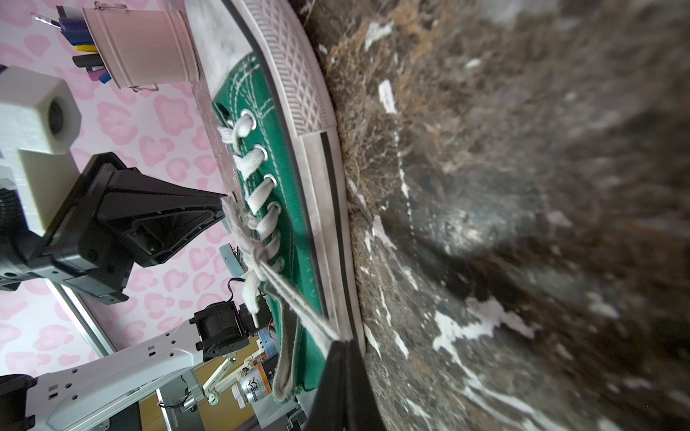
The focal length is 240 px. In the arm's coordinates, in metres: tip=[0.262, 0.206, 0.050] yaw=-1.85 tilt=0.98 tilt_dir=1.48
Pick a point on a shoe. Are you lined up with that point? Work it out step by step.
Shoe: pixel (264, 78)
Spot straight below the gripper: (415, 299)
Gap right in the picture ≈ -0.079 m
Gap up in the picture ≈ 0.079 m
Picture right, in the arm's axes = (cos(yaw), sin(yaw)) = (cos(-1.85), sin(-1.85)) = (-0.276, -0.961)
Picture up, in the arm's axes = (-sin(yaw), cos(yaw)) = (0.961, -0.276)
Move = gap right × picture right + gap up × picture up = -0.079 × (-0.276, -0.961) + 0.079 × (0.961, -0.276) = (0.098, 0.054) m
New position = tip + move = (0.262, 0.206) + (0.098, 0.054) = (0.360, 0.260) m
Length of the move = √(0.098² + 0.054²) = 0.112 m
Lined up (within 0.02 m)? 0.112 ≥ 0.02, so no
